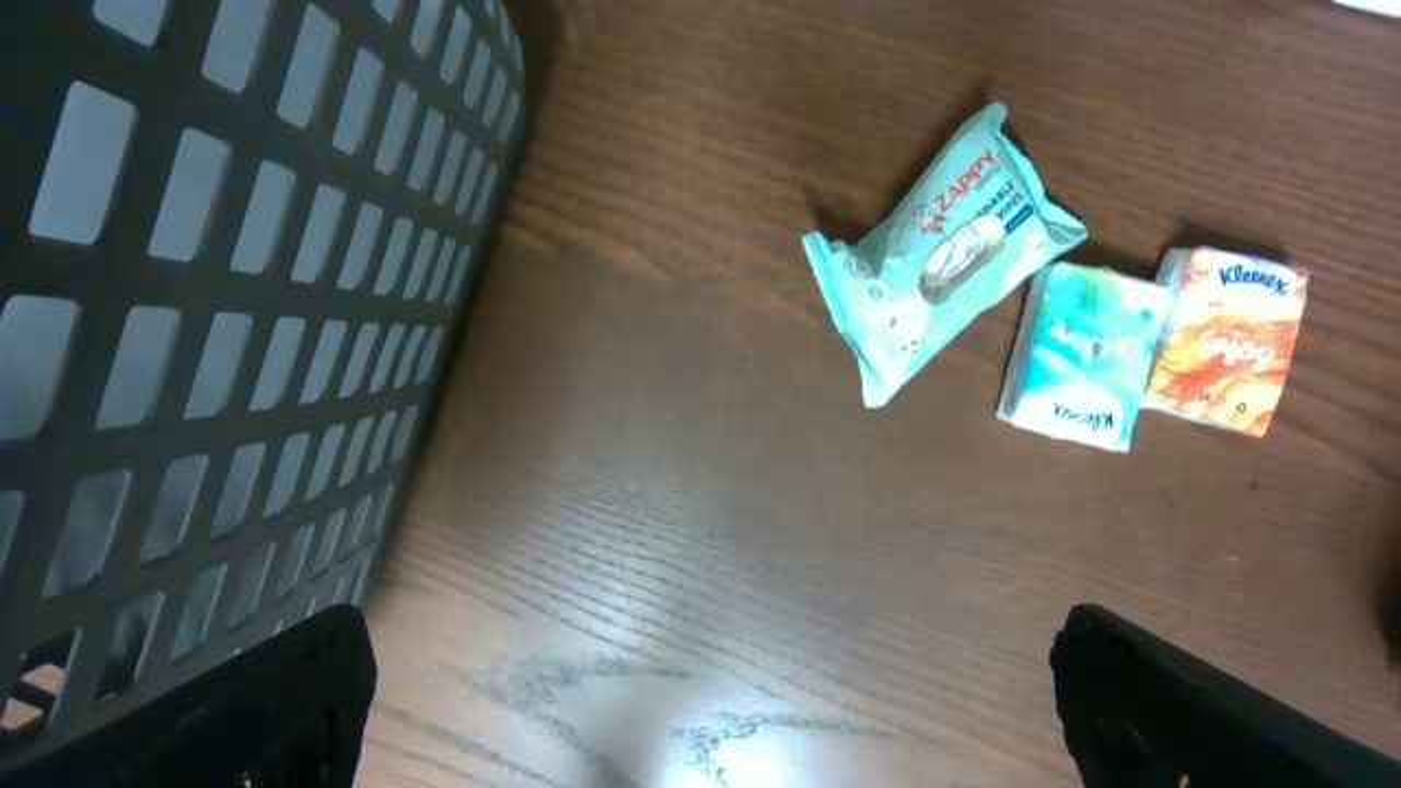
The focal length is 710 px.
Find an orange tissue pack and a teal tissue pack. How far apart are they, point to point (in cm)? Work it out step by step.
Orange tissue pack: pixel (1226, 338), depth ≈ 29.7 cm
Teal tissue pack: pixel (1084, 353), depth ≈ 30.3 cm
Offset in the image plane ≈ 5.9 cm
Depth offset = 30.3 − 29.7 = 0.6 cm
Distance = √(offset in the image plane² + depth offset²) = √(5.9² + 0.6²) = 5.9 cm
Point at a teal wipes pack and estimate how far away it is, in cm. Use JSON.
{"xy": [946, 252], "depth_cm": 29.6}
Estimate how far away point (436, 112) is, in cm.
22.8
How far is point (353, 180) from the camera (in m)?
0.194
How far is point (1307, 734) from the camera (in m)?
0.062
